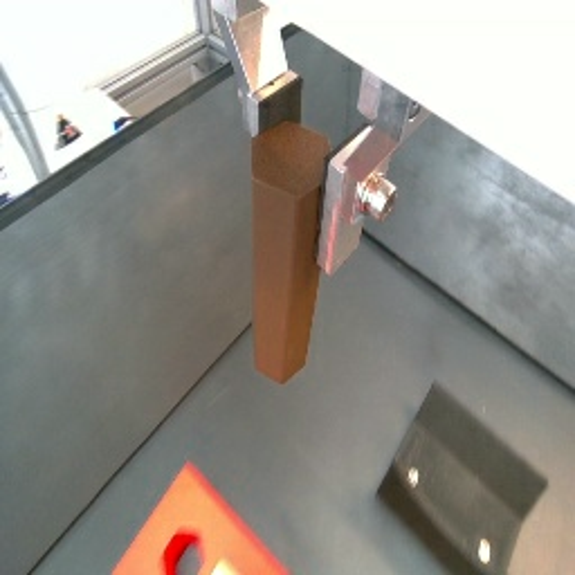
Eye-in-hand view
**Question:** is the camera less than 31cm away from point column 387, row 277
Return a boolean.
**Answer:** false

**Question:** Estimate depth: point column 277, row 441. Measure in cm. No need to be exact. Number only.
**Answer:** 39

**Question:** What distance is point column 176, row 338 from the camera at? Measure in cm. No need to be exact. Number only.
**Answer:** 40

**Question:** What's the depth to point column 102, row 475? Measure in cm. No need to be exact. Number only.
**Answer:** 36

